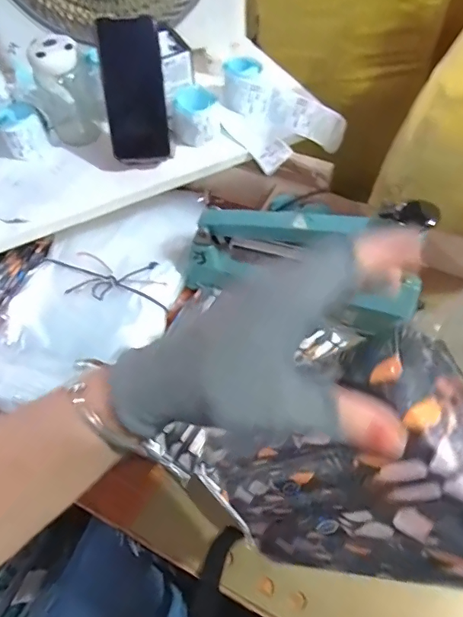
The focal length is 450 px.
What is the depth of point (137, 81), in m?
0.567
